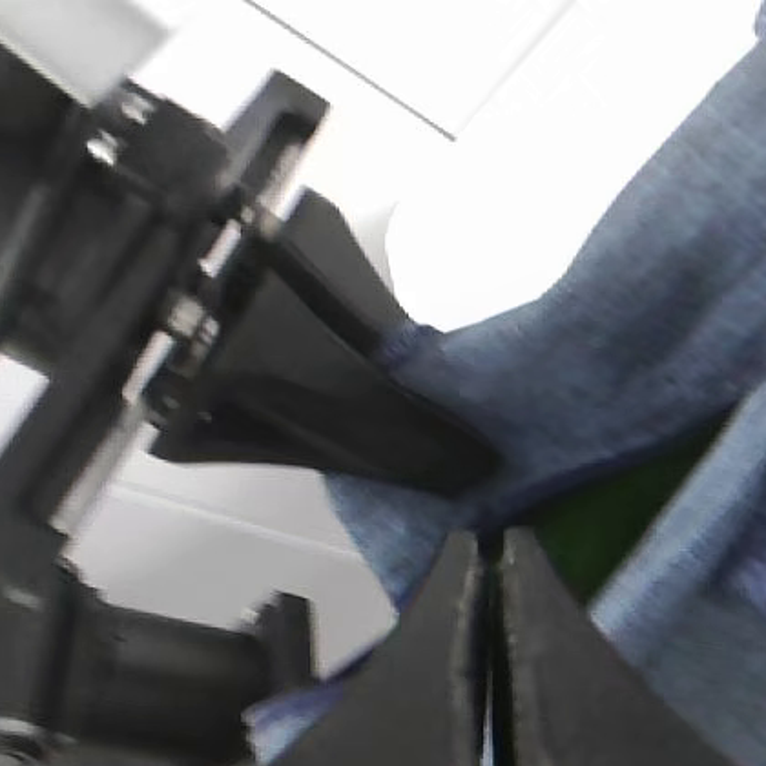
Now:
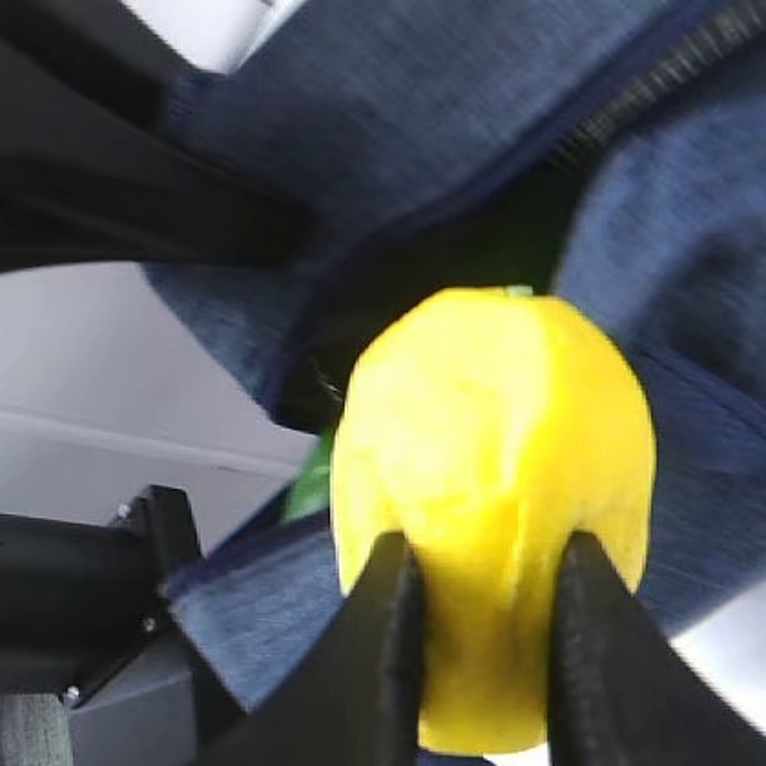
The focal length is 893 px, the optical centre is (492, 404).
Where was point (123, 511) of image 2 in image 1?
[249, 616]
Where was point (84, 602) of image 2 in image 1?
[196, 708]
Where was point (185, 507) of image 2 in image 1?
[306, 619]
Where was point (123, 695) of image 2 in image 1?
out of view
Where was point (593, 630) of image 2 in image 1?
on the gripper
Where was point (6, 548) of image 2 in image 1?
[130, 644]
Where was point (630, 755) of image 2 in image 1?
on the gripper
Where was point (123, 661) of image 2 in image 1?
out of view
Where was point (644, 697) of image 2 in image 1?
on the gripper
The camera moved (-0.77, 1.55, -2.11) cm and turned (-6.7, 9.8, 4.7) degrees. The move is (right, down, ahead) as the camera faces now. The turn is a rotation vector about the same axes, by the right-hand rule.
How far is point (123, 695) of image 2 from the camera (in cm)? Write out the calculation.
Same point in image 1: out of view, so can't triangulate
Depth ≈ 49.3 cm
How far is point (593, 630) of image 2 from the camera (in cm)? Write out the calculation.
Same point in image 1: it moves with the camera, so can't triangulate
Depth ≈ 9.0 cm
